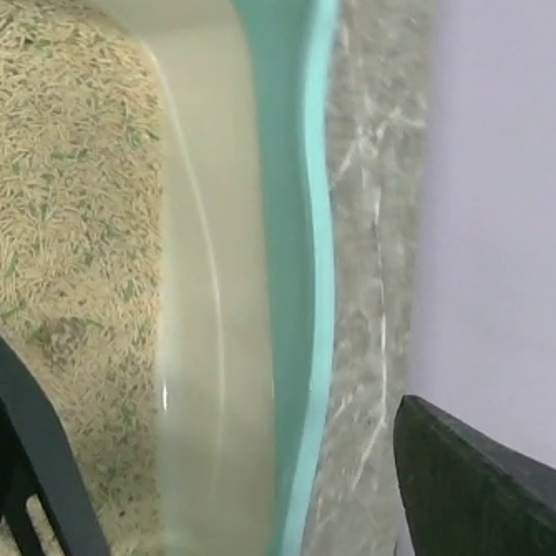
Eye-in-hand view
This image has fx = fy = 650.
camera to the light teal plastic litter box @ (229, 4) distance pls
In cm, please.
33.6
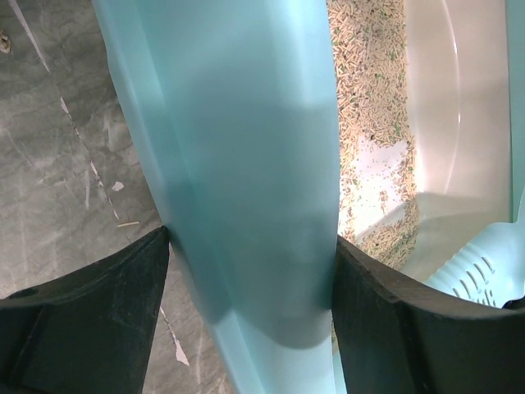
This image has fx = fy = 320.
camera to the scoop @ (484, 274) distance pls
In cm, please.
25.5
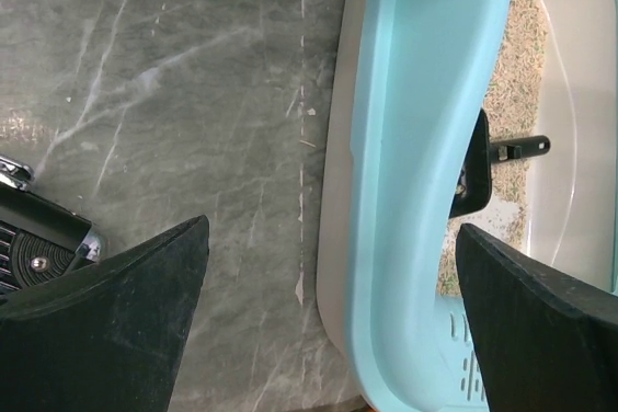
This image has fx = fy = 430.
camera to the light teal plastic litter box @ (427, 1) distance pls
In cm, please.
25.6
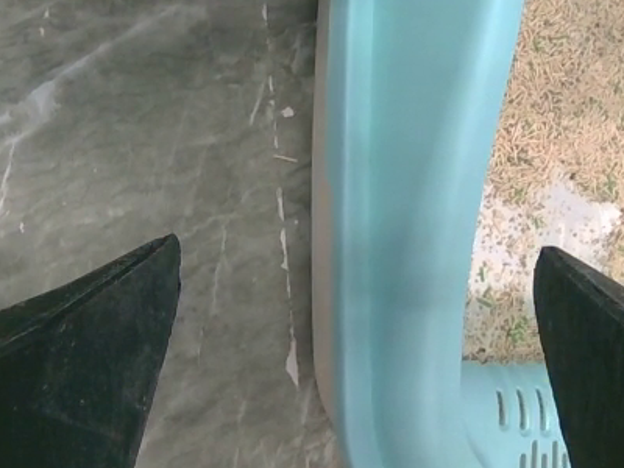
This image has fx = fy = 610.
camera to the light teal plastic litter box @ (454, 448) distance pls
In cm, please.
24.4
